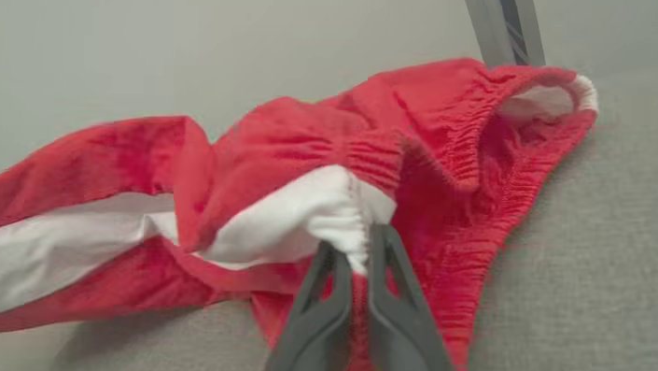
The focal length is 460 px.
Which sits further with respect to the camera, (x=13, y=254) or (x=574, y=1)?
(x=574, y=1)

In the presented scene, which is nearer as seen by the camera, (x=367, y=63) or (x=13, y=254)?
(x=13, y=254)

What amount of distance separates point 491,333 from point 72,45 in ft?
2.448

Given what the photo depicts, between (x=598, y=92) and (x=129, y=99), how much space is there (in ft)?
2.228

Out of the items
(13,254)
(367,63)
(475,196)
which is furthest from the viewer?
(367,63)

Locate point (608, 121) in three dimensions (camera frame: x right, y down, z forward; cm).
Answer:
(13.4, -3.1, 21.3)

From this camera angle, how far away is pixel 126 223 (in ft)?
0.692

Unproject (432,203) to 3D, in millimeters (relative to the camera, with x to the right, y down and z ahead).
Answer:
(35, 6, 156)

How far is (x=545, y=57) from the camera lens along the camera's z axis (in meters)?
0.529

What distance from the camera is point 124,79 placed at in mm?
713

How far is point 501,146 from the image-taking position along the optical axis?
0.642 ft

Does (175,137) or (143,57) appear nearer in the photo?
(175,137)

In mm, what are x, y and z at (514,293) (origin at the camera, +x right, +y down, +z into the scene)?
(64, 37, 154)

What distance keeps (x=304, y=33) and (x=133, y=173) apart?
0.423 metres

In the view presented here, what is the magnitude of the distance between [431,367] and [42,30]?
0.809 metres

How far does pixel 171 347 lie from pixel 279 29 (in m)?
0.465

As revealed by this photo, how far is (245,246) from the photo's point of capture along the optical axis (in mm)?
123

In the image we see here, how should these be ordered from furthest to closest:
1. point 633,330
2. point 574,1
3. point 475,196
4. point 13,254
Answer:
point 574,1 → point 13,254 → point 475,196 → point 633,330

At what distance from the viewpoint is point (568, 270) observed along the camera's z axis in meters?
0.152

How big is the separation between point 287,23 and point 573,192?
1.562 feet

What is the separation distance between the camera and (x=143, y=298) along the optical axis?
0.715ft

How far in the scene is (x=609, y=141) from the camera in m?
0.200

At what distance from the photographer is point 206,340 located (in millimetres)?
207
